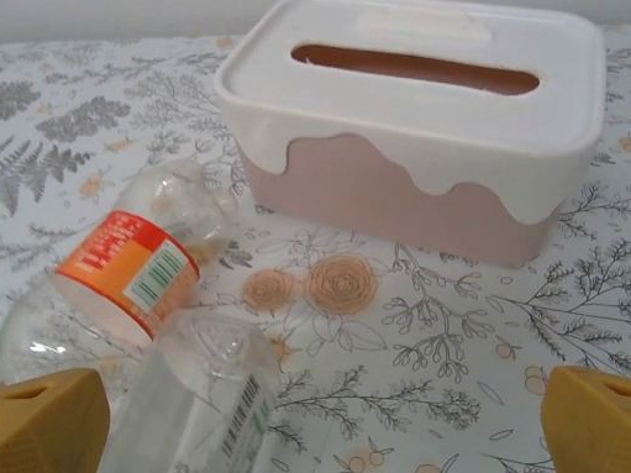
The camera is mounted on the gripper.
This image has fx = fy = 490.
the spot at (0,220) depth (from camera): 0.329 m
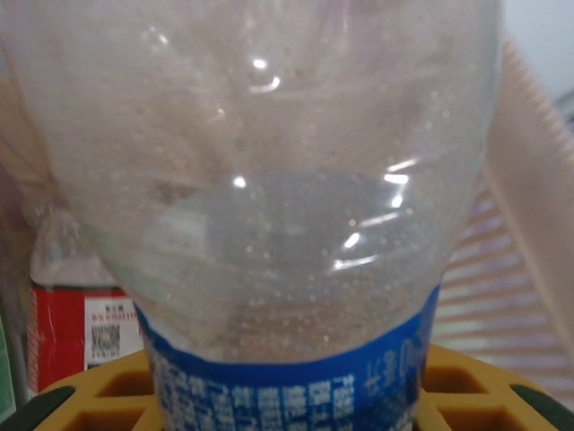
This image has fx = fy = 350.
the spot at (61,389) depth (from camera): 0.064 m
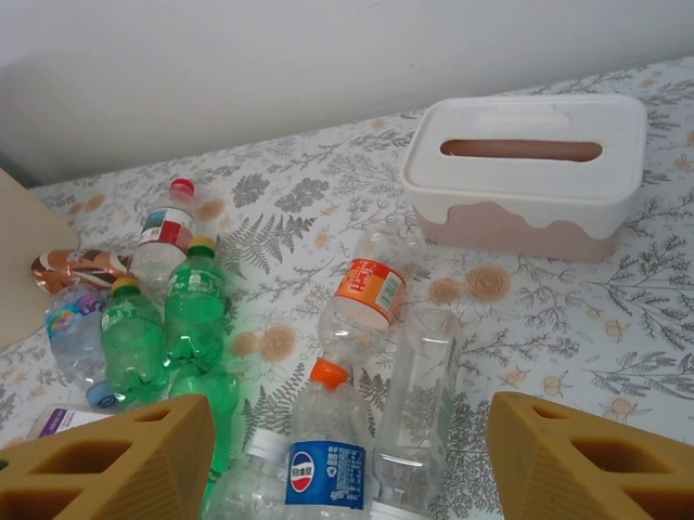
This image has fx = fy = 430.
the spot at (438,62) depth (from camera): 0.570 m
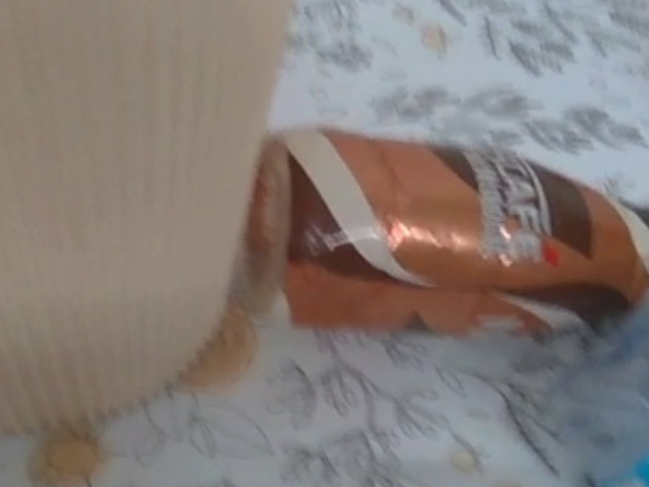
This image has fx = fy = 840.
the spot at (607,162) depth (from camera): 0.337 m
